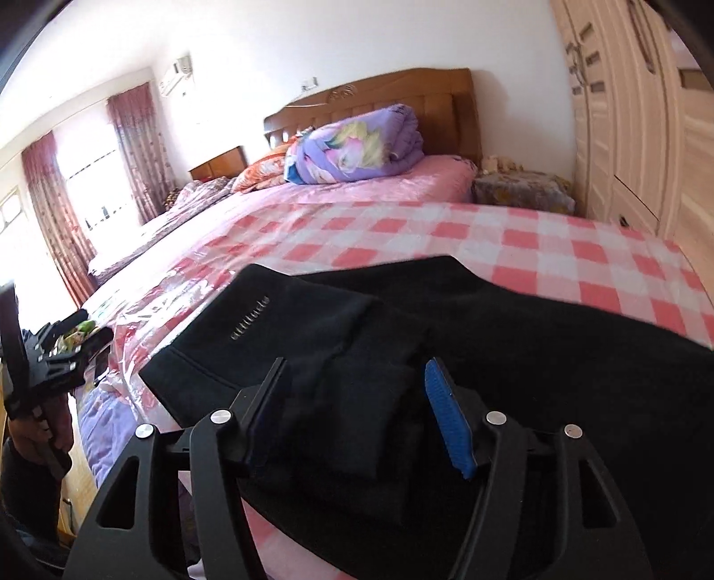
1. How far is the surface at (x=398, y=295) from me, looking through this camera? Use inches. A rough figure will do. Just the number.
11
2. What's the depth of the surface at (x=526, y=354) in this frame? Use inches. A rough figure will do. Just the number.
7
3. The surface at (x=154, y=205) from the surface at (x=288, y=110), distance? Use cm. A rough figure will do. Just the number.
300
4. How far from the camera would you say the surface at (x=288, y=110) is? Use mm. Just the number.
1908
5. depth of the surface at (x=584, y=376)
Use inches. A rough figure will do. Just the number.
6
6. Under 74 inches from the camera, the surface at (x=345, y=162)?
yes
